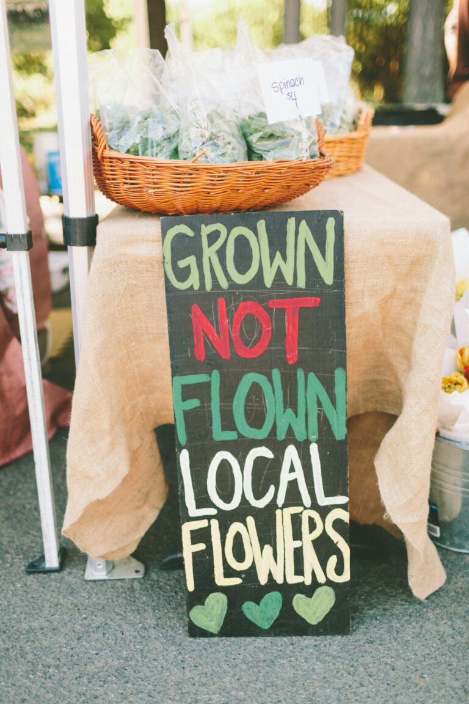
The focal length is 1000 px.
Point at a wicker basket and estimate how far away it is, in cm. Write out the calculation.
Location: (201, 180)
Opposite edges: (96, 176), (319, 182)
Apparent size = √((319 − 96)² + (182 − 176)²) = 223 px
Real size ≈ 44.8 cm
Distance = focal length × real size / apparent size = 1000 × 44.8 / 223 = 200.9 cm
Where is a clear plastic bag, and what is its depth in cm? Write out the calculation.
Location: (256, 115)
Opposite edges: (238, 25), (290, 157)
Apparent size = √((290 − 238)² + (157 − 25)²) = 142 px
Real size ≈ 29.6 cm
Distance = focal length × real size / apparent size = 1000 × 29.6 / 142 = 208.5 cm
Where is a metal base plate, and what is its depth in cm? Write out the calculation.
Location: (113, 569)
Opposite edges: (85, 569), (144, 569)
Apparent size = 144 − 85 = 59 px
Real size ≈ 13.7 cm
Distance = focal length × real size / apparent size = 1000 × 13.7 / 59 = 232.2 cm
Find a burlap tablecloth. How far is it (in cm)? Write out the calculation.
Location: (376, 371)
Opposite edges: (70, 427), (450, 318)
Apparent size = √((450 − 70)² + (427 − 318)²) = 395 px
Real size ≈ 81.8 cm
Distance = focal length × real size / apparent size = 1000 × 81.8 / 395 = 207.1 cm
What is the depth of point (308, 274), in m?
2.013
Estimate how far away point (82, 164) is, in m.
2.053
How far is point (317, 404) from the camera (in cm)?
205.8
